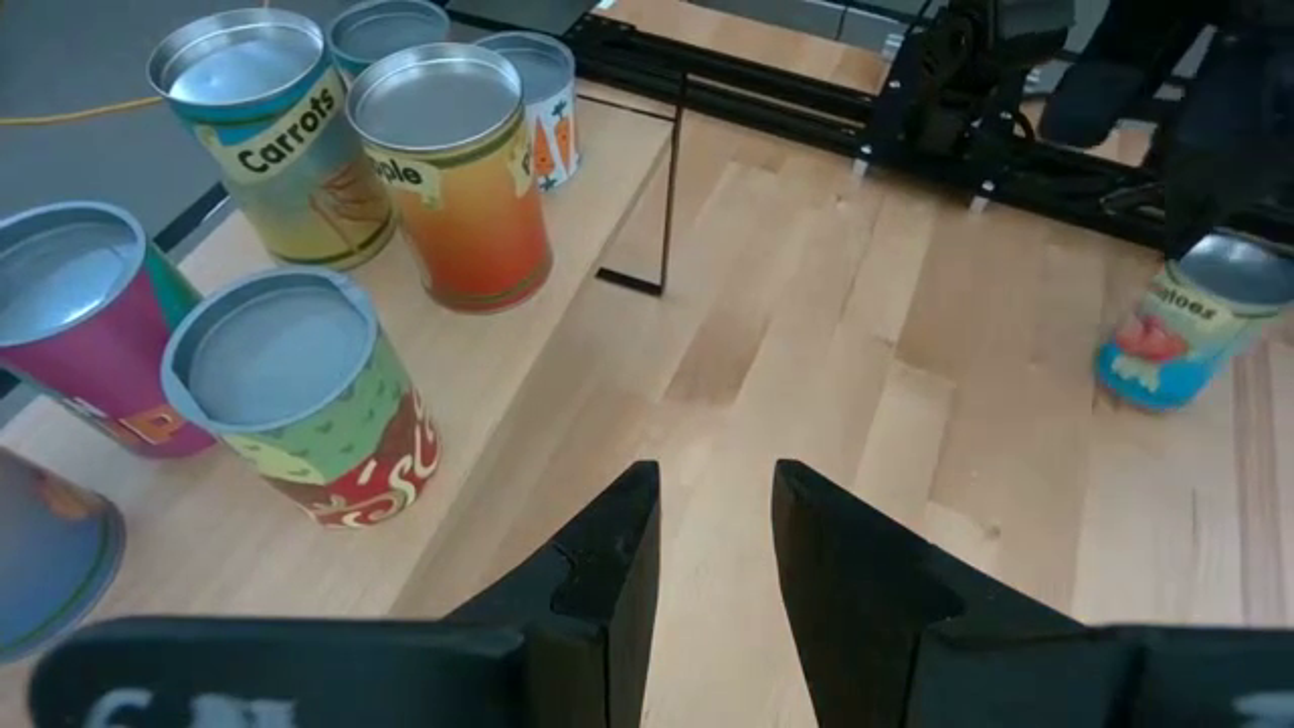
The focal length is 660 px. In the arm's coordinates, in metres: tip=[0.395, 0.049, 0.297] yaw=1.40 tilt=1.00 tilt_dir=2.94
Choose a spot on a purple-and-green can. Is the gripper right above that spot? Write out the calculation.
Purple-and-green can: pixel (96, 294)
Going straight down, the gripper lands: below the image
Gap right in the image ≈ -0.197 m
Gap up in the image ≈ 0.103 m
Image right, in the arm's axes = (cos(yaw), sin(yaw)) = (cos(1.40), sin(1.40)) = (0.170, 0.985)
Image up, in the arm's axes = (-sin(yaw), cos(yaw)) = (-0.985, 0.170)
Move = gap right * image right + gap up * image up = -0.197 * (0.170, 0.985) + 0.103 * (-0.985, 0.170) = (-0.135, -0.177) m
New position = tip + move = (0.395, 0.049) + (-0.135, -0.177) = (0.260, -0.128) m
Distance to move = sqrt((-0.135)^2 + (-0.177)^2) = 0.223 m
Lined up (within 0.02 m)? 0.223 >= 0.02, so no
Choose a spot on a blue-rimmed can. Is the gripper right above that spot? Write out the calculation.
Blue-rimmed can: pixel (1220, 292)
Going straight down, the gripper lands: below the image
Gap right in the image ≈ 0.341 m
Gap up in the image ≈ 0.226 m
Image right, in the arm's axes = (cos(yaw), sin(yaw)) = (cos(1.40), sin(1.40)) = (0.170, 0.985)
Image up, in the arm's axes = (-sin(yaw), cos(yaw)) = (-0.985, 0.170)
Move = gap right * image right + gap up * image up = 0.341 * (0.170, 0.985) + 0.226 * (-0.985, 0.170) = (-0.165, 0.374) m
New position = tip + move = (0.395, 0.049) + (-0.165, 0.374) = (0.230, 0.423) m
Distance to move = sqrt((-0.165)^2 + 0.374^2) = 0.409 m
Lined up (within 0.02 m)? 0.409 >= 0.02, so no
